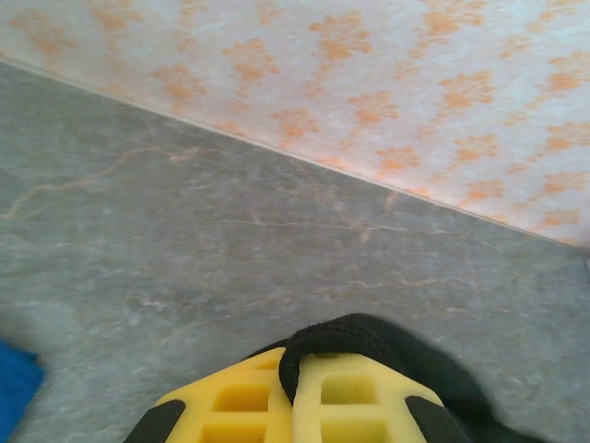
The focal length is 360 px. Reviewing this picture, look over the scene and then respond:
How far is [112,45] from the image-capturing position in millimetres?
375

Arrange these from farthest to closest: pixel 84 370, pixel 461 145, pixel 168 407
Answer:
pixel 461 145, pixel 84 370, pixel 168 407

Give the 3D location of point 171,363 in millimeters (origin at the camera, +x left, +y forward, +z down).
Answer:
(107, 324, 126)

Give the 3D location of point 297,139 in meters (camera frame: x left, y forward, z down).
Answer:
(-0.009, 0.464, -0.105)

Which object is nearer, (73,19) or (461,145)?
(73,19)

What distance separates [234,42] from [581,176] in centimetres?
45.4

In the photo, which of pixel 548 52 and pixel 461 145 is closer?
pixel 548 52

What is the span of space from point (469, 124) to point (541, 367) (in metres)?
0.326

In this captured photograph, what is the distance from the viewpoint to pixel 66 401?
0.289 metres

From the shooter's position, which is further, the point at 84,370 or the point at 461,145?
the point at 461,145

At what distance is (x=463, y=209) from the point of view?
1.785ft

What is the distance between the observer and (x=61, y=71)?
0.406m

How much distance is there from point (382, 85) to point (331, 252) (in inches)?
7.52

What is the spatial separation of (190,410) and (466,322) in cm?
46.6

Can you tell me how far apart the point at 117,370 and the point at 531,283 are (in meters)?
0.538

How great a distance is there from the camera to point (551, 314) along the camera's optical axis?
1.658 feet

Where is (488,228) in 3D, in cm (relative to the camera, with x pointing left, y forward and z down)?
(-29.2, 53.3, 0.9)

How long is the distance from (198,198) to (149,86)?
147 mm

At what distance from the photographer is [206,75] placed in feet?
1.293

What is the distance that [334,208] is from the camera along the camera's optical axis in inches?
17.90

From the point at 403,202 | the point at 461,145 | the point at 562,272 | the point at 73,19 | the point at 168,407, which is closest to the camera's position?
the point at 168,407

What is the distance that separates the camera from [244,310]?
0.366 m

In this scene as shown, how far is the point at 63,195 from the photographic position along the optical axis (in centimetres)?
35.2
